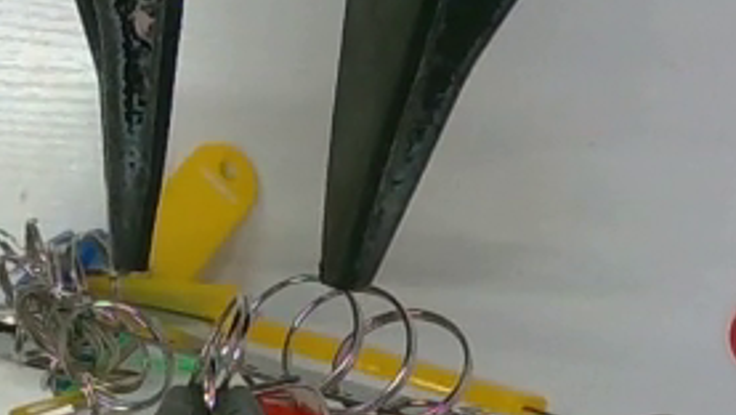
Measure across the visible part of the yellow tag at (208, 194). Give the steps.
Real size ≈ 4.0 cm
Opposite edges: (152, 265), (244, 151)
Size in the image = √((244 - 152)² + (265 - 151)²) = 146 px
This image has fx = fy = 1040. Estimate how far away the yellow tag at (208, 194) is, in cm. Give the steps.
Depth = focal length · real size / size in the image = 1040 · 4.0 / 146 = 28.5 cm
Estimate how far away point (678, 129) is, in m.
0.292
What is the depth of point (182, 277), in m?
0.274
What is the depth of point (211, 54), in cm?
28.6
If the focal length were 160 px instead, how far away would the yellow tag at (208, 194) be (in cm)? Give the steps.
Depth = focal length · real size / size in the image = 160 · 4.0 / 146 = 4.4 cm
